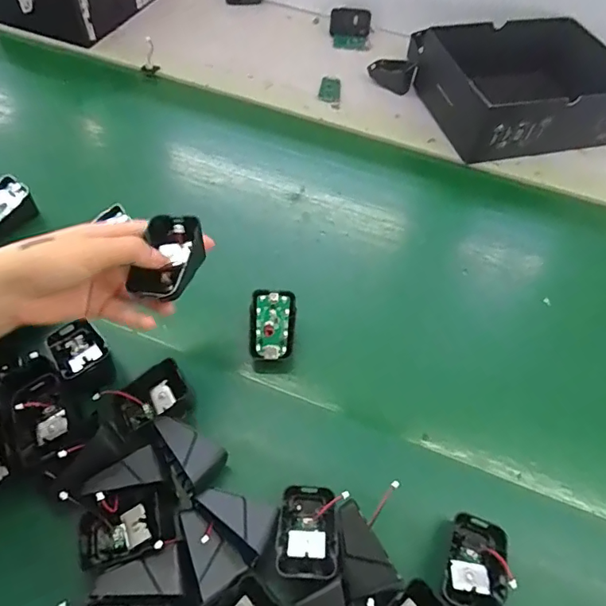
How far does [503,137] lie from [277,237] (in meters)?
0.328

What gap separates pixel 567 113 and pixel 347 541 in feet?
1.936

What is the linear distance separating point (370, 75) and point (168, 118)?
33.2 centimetres

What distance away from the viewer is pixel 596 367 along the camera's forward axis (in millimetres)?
672

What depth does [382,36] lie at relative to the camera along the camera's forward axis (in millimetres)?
851

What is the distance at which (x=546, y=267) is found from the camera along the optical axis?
2.242 ft

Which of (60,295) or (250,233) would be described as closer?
(60,295)

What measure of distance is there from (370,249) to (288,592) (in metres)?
0.364

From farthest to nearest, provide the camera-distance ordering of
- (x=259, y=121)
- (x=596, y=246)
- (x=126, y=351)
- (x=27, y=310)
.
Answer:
(x=259, y=121)
(x=596, y=246)
(x=126, y=351)
(x=27, y=310)

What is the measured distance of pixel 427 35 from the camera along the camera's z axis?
72.9cm

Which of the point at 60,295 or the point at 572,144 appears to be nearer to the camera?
the point at 60,295

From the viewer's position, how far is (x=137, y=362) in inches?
17.88

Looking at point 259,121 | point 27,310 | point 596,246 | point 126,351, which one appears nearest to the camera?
point 27,310

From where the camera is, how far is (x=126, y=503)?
0.382m

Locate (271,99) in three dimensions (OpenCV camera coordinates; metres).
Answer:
(-0.048, -0.309, 0.737)

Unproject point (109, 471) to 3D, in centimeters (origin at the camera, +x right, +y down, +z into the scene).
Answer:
(-15.4, 13.4, 38.5)

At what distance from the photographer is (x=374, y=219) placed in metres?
0.596

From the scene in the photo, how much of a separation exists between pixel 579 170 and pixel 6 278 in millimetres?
691

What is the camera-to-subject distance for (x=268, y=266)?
55.5 cm

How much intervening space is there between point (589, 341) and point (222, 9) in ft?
2.744

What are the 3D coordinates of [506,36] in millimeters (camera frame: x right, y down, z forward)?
(310, -405, 737)

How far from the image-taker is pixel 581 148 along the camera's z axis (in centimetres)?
68.6
